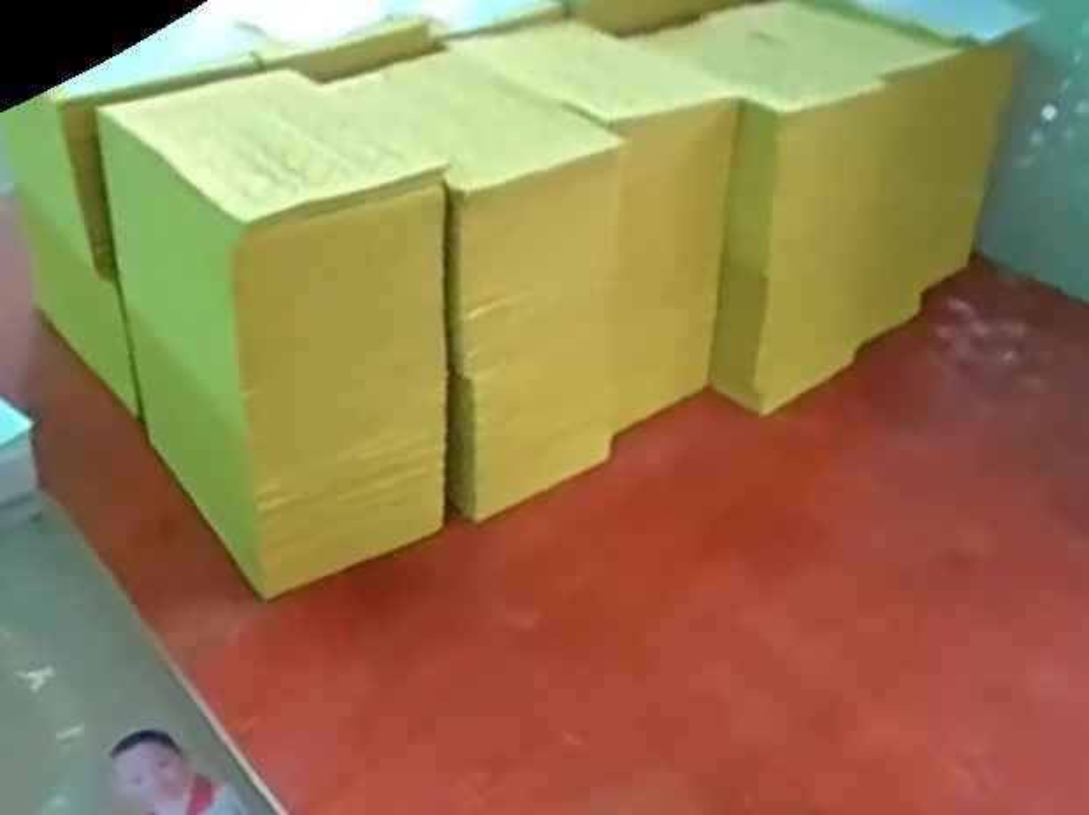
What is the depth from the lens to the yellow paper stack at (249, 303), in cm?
63.7
